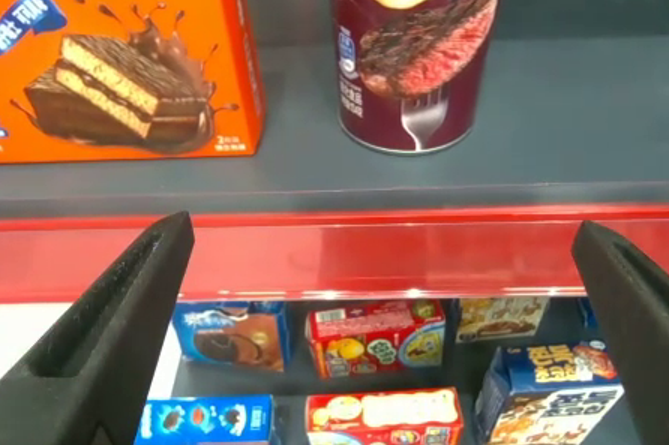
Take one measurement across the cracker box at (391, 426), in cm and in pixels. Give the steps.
True size ≈ 14.7 cm
Edges: (308, 431), (461, 422)
Size in pixels = √((461 − 308)² + (431 − 422)²) = 153 px
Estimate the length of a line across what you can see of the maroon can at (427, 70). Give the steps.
True size ≈ 6.0 cm
Edges: (339, 70), (482, 70)
Size in pixels = 482 − 339 = 143 px
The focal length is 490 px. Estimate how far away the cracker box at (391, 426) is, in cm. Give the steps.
Depth = focal length × true size / size in pixels = 490 × 14.7 / 153 = 47.1 cm
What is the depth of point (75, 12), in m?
0.18
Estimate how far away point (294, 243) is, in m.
0.21
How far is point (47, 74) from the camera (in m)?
0.20
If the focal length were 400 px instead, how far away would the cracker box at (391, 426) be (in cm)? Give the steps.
Depth = focal length × true size / size in pixels = 400 × 14.7 / 153 = 38.4 cm
